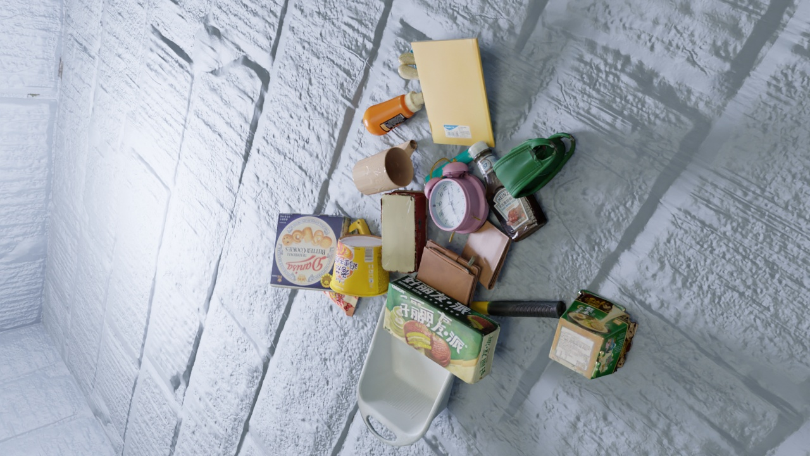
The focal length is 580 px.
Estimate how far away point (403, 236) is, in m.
1.177
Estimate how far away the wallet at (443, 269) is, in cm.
114.9
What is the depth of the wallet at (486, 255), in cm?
111.9
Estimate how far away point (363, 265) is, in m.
1.229
